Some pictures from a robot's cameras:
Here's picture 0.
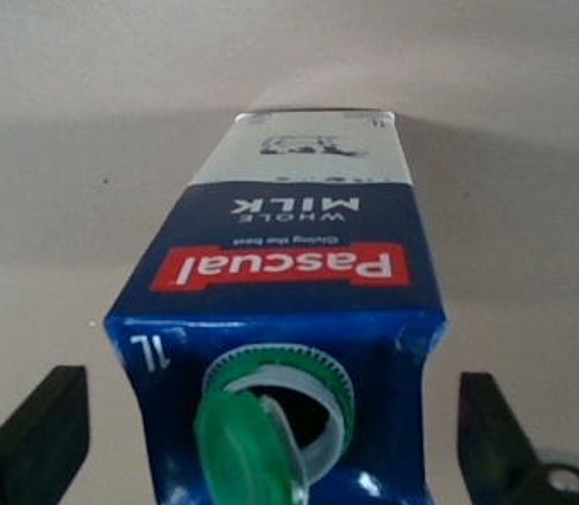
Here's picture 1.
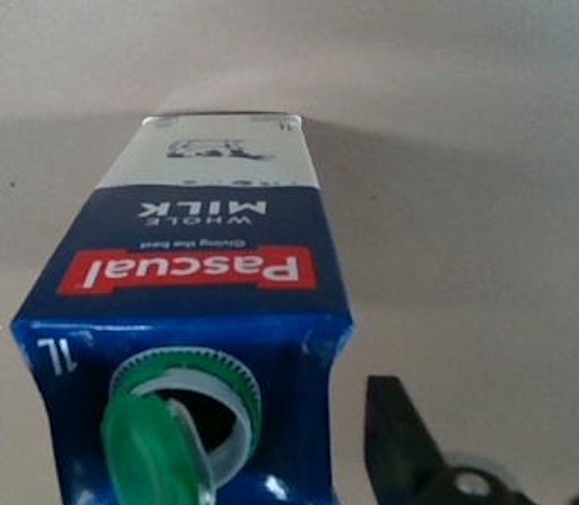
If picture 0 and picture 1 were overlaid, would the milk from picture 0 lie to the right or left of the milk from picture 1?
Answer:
Right
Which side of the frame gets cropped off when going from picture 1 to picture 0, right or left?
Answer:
Right
